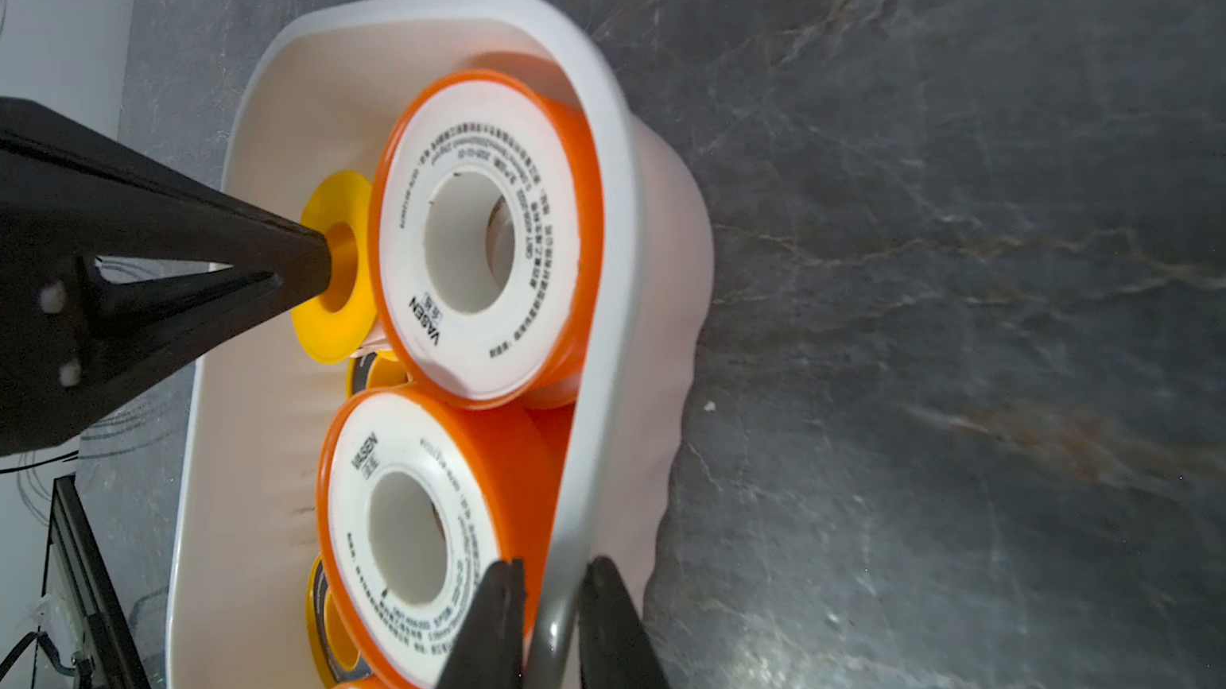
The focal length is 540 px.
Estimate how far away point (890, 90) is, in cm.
11.7
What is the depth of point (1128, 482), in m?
0.09
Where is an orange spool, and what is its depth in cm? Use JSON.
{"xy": [436, 479], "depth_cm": 12.6}
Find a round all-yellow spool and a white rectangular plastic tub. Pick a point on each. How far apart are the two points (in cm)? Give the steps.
Round all-yellow spool: at (330, 320), depth ≈ 17.0 cm
White rectangular plastic tub: at (356, 59), depth ≈ 15.2 cm
Difference across the image ≈ 7.2 cm
Depth difference = 17.0 − 15.2 = 1.8 cm
Distance = √(difference across the image² + depth difference²) = √(7.2² + 1.8²) = 7.4 cm
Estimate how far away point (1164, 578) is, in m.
0.09
